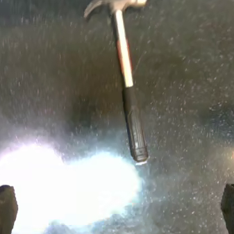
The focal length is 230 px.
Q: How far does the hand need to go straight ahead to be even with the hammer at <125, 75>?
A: 17.2 centimetres
